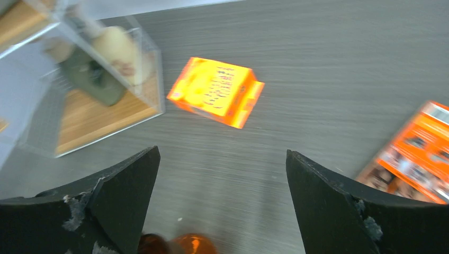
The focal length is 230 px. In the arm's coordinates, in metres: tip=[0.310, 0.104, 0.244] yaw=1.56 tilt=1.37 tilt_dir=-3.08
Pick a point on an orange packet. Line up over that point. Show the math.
Orange packet: at (418, 153)
Where the gripper would land: (277, 205)
Error right in the image ≈ 0.187 m
Error up in the image ≈ 0.049 m
Image right, in the arm's axes = (cos(yaw), sin(yaw)) = (cos(1.56), sin(1.56)) = (0.011, 1.000)
Image up, in the arm's axes = (-sin(yaw), cos(yaw)) = (-1.000, 0.011)
Move = error right × image right + error up × image up = 0.187 × (0.011, 1.000) + 0.049 × (-1.000, 0.011) = (-0.047, 0.188) m
Target = tip + move = (0.310, 0.104) + (-0.047, 0.188) = (0.263, 0.292) m
Length of the move = √((-0.047)² + 0.188²) = 0.194 m
Lined up to begin with (within 0.02 m)? 0.194 ≥ 0.02, so no
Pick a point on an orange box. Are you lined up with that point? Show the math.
Orange box: at (216, 90)
Where the gripper would land: (277, 205)
Error right in the image ≈ -0.082 m
Error up in the image ≈ 0.198 m
Image right, in the arm's axes = (cos(yaw), sin(yaw)) = (cos(1.56), sin(1.56)) = (0.011, 1.000)
Image up, in the arm's axes = (-sin(yaw), cos(yaw)) = (-1.000, 0.011)
Move = error right × image right + error up × image up = -0.082 × (0.011, 1.000) + 0.198 × (-1.000, 0.011) = (-0.199, -0.080) m
Target = tip + move = (0.310, 0.104) + (-0.199, -0.080) = (0.111, 0.024) m
Length of the move = √((-0.199)² + (-0.080)²) = 0.214 m
Lined up (within 0.02 m)? 0.214 ≥ 0.02, so no
